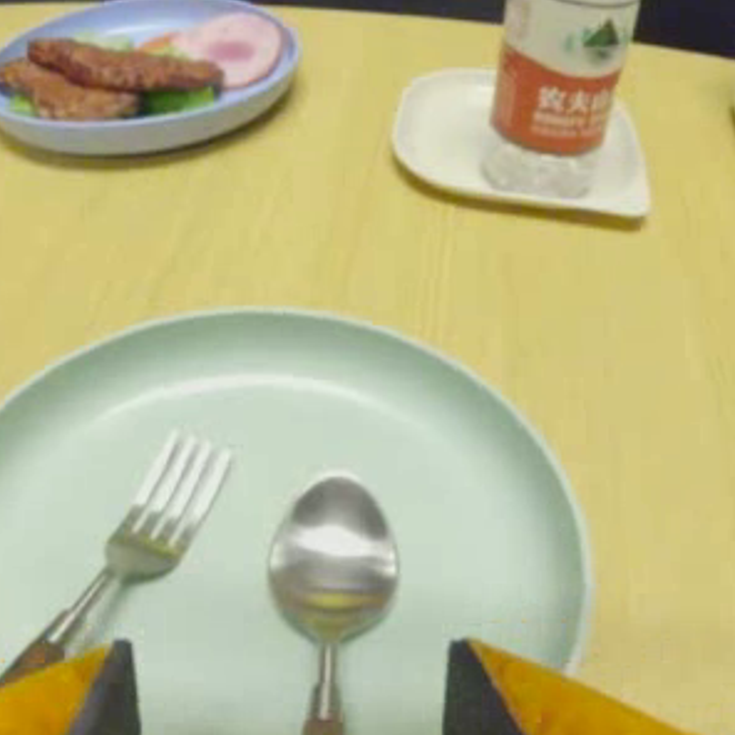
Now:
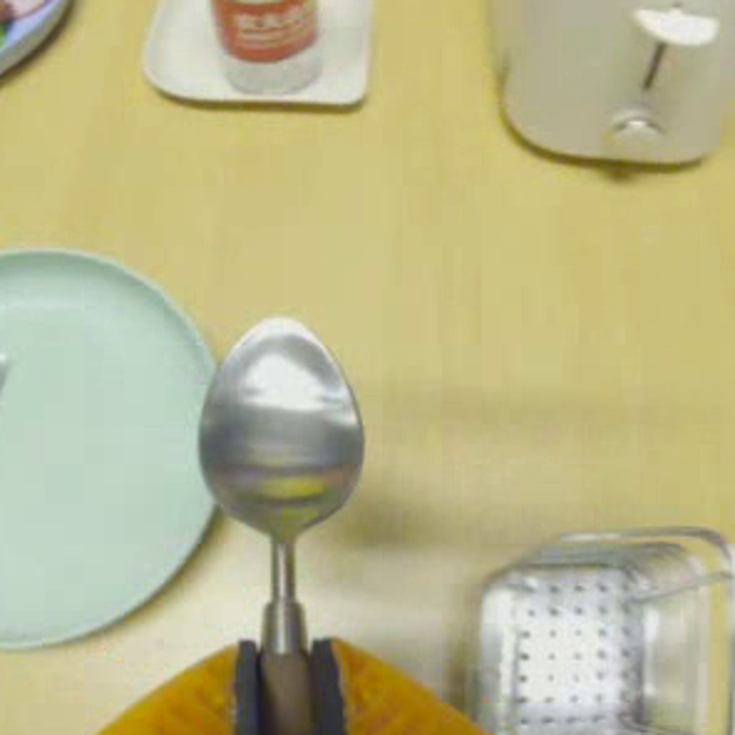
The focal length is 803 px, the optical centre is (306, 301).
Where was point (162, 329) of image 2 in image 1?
[476, 428]
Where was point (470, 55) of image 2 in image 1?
[729, 187]
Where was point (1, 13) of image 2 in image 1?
[212, 77]
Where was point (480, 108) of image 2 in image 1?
out of view
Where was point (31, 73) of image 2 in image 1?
[248, 141]
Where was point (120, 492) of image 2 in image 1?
[406, 647]
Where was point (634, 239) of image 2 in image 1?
out of view
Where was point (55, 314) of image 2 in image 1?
[308, 403]
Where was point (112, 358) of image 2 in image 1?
[408, 458]
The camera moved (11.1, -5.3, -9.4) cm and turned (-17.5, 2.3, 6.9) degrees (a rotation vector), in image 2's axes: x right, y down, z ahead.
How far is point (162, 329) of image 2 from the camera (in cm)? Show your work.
Same point in image 1: (476, 428)
Lens distortion: too large to triangulate
Estimated depth ≈ 36.4 cm
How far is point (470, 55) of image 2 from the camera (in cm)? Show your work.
Same point in image 1: (729, 187)
Lens distortion: too large to triangulate
Estimated depth ≈ 48.0 cm
